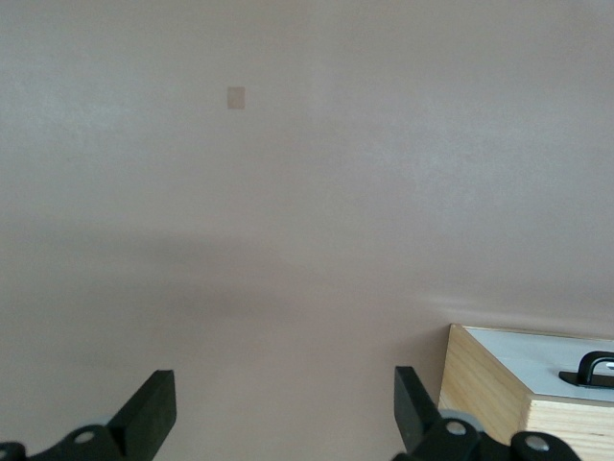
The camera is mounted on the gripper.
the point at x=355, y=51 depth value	50.4 centimetres
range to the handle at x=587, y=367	39.3 centimetres
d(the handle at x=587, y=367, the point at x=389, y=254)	25.8 centimetres
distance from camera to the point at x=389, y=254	54.0 centimetres
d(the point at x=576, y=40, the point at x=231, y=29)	46.9 centimetres
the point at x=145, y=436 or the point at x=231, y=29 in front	The point at x=145, y=436
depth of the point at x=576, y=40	50.3 centimetres
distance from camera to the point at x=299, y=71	50.7 centimetres
